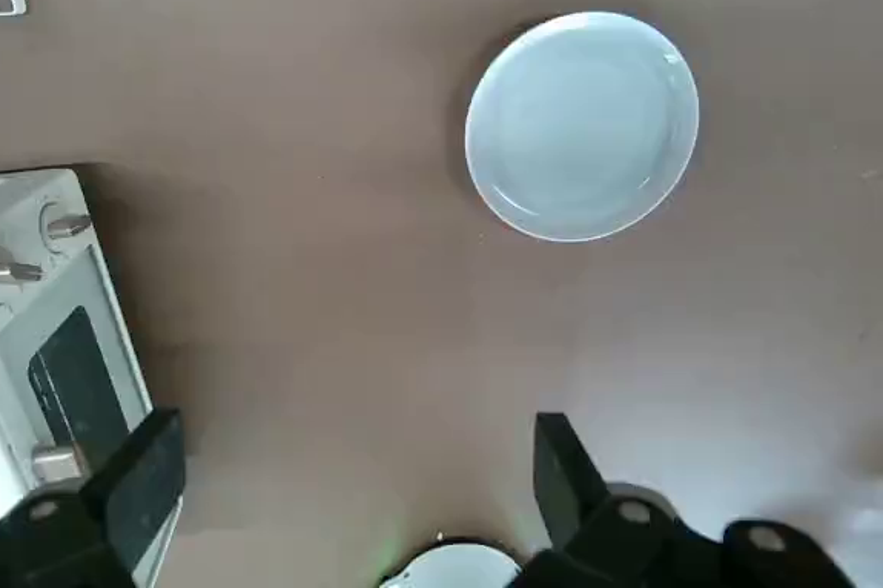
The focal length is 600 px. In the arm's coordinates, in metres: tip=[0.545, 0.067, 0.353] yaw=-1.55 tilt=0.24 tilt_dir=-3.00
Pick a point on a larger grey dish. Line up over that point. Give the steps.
Larger grey dish: at (582, 123)
Spot straight below the gripper: (377, 134)
Gap right in the image ≈ 0.166 m
Gap up in the image ≈ 0.009 m
Image right, in the arm's axes = (cos(yaw), sin(yaw)) = (cos(-1.55), sin(-1.55)) = (0.021, -1.000)
Image up, in the arm's axes = (-sin(yaw), cos(yaw)) = (1.000, 0.021)
Move = gap right * image right + gap up * image up = 0.166 * (0.021, -1.000) + 0.009 * (1.000, 0.021) = (0.012, -0.166) m
Goal = tip + move = (0.545, 0.067) + (0.012, -0.166) = (0.557, -0.099) m
Distance to move = sqrt(0.012^2 + (-0.166)^2) = 0.166 m
Lined up already (within 0.02 m)? 0.166 >= 0.02, so no
